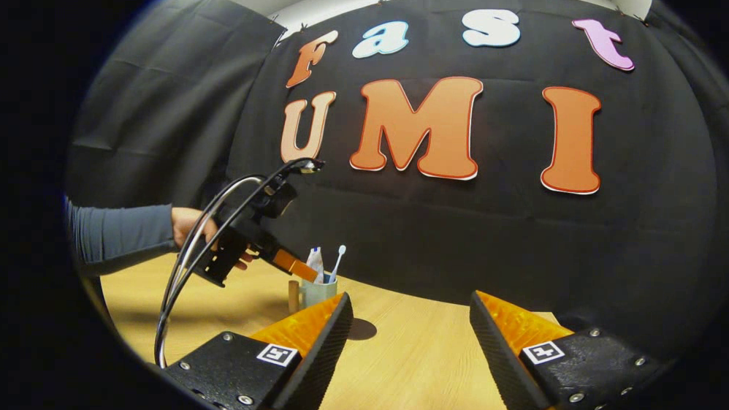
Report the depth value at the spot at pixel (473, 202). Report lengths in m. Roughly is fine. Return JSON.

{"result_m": 0.50}

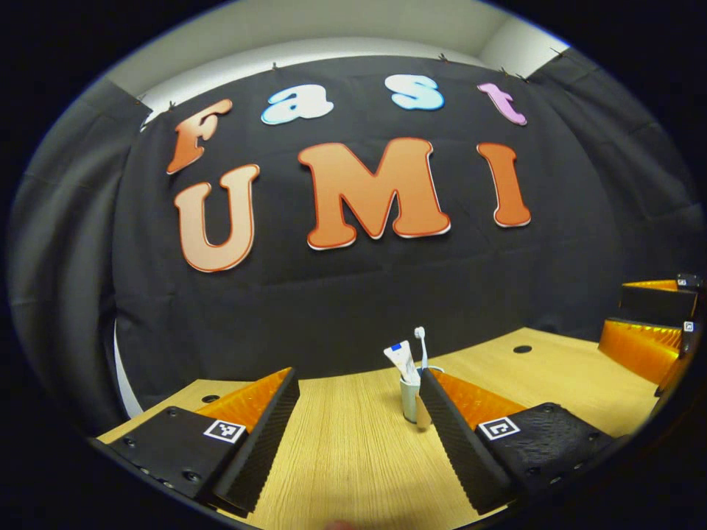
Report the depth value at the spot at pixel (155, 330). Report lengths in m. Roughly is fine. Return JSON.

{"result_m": 0.52}

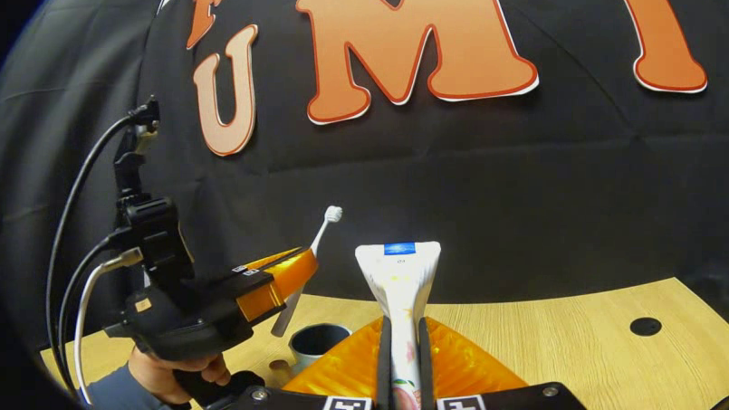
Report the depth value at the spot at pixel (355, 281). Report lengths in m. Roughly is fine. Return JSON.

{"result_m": 0.56}

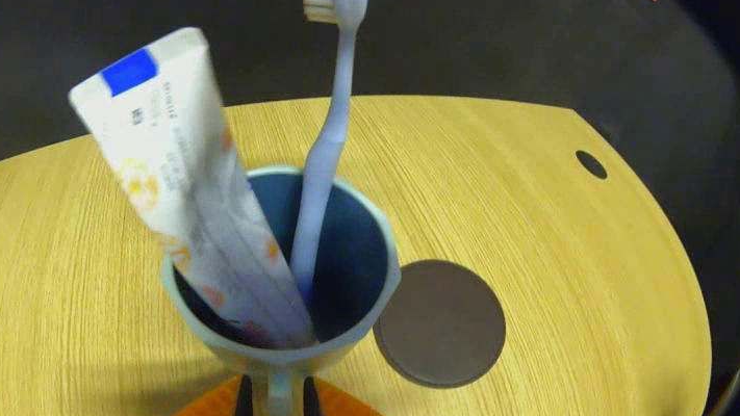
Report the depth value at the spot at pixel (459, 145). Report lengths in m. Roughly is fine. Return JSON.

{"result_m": 0.39}

